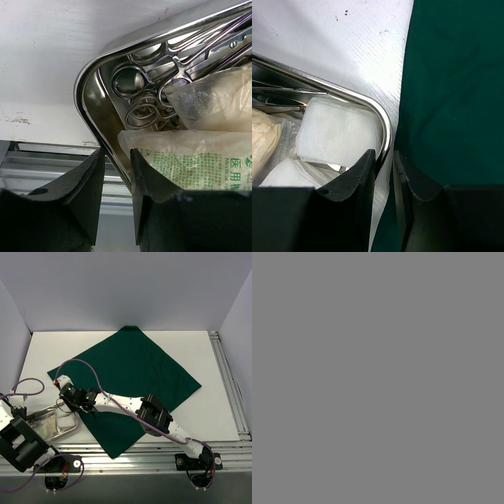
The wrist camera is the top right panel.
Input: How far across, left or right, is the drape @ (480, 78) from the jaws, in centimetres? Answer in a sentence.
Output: With respect to the gripper tips, the lateral displacement of the drape @ (480, 78) is 8.7 centimetres to the right.
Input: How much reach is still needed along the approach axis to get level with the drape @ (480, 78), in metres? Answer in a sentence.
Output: Moving straight along its axis, the tool tip reaches the level of the drape @ (480, 78) after 0.066 metres.
